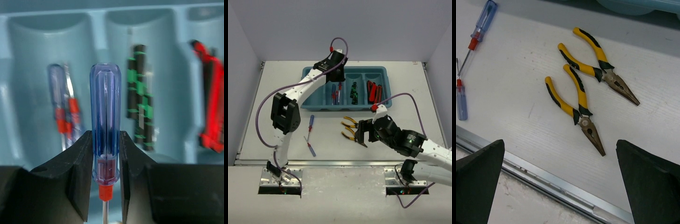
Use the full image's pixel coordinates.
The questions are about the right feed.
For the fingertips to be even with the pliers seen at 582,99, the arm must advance 13.8 centimetres.
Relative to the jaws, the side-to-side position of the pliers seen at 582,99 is 3.7 centimetres right.
